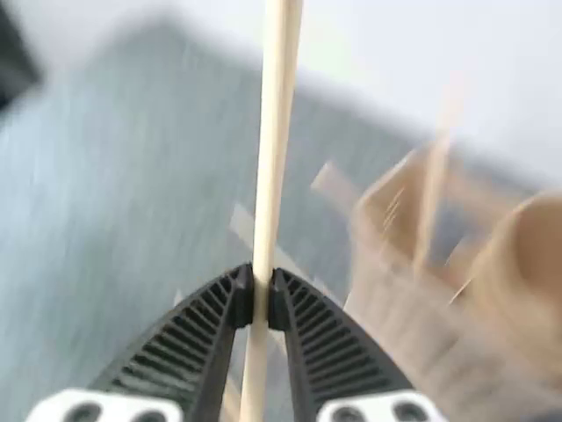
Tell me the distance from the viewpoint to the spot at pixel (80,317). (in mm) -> I'd estimate 402 mm.
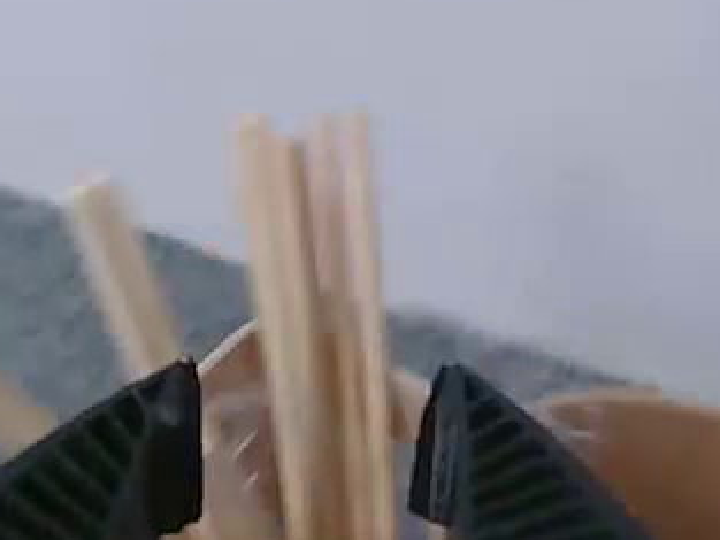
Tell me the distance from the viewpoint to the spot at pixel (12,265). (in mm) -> I'd estimate 477 mm.
